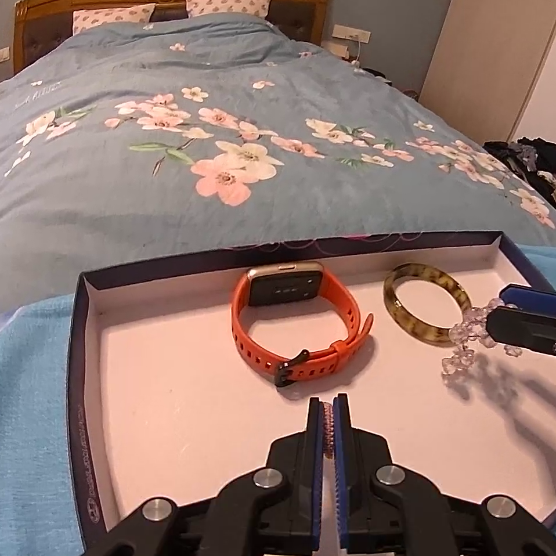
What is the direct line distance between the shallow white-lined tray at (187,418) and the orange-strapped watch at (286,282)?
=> 8.5 centimetres
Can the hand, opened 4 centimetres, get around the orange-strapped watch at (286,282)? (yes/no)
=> No
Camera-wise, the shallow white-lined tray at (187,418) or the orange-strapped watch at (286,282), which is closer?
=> The shallow white-lined tray is nearer the lens.
